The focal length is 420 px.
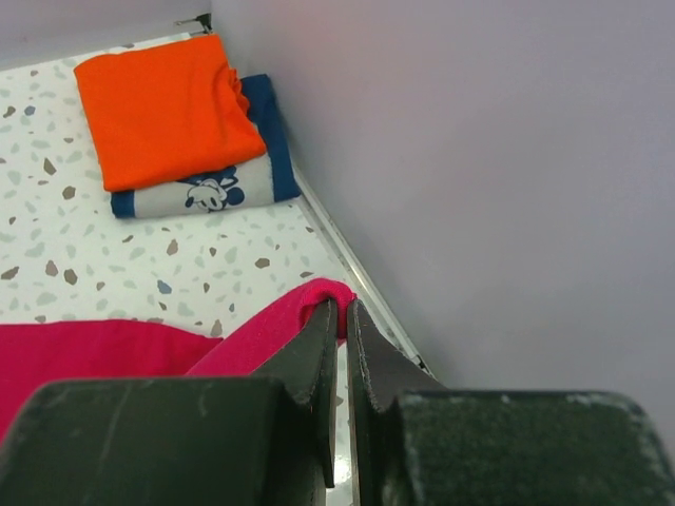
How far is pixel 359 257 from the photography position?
60.7 cm

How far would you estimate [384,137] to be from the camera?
1.498 feet

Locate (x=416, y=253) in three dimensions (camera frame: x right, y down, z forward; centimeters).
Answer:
(8.4, -0.7, 50.1)

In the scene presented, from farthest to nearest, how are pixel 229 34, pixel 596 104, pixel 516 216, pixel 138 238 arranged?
pixel 229 34 → pixel 138 238 → pixel 516 216 → pixel 596 104

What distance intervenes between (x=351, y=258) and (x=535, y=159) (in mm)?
319

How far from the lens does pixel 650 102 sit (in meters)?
0.241

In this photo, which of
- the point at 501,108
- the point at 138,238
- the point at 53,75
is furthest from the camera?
the point at 53,75

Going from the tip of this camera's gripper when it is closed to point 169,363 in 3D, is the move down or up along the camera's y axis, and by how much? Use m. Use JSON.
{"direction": "down", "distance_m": 0.099}

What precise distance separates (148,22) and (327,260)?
47.8 centimetres

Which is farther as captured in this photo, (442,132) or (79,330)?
(79,330)

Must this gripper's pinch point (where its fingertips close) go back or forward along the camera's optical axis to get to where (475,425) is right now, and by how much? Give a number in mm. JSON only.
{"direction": "back", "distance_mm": 118}

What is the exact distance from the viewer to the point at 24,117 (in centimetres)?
53.4

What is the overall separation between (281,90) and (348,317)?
0.554 metres

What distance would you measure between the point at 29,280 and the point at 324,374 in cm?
52.1

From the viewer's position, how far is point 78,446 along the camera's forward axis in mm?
30

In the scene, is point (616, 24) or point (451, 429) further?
point (616, 24)

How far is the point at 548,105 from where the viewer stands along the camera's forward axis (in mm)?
291

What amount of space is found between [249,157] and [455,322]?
0.338 metres

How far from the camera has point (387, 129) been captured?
445 millimetres

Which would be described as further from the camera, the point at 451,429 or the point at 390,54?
the point at 390,54

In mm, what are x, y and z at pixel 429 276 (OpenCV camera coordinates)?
(100, 21, 498)

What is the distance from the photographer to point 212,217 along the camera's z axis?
1.802 ft

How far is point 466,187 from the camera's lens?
0.390m

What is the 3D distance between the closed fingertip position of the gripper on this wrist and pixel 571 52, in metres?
0.239

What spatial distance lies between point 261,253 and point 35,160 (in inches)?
12.00

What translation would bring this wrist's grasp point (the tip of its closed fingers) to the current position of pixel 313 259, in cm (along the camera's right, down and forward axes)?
(-4.2, -1.7, 41.5)

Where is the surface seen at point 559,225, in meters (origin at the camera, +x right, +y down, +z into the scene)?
(0.169, -0.027, 0.327)
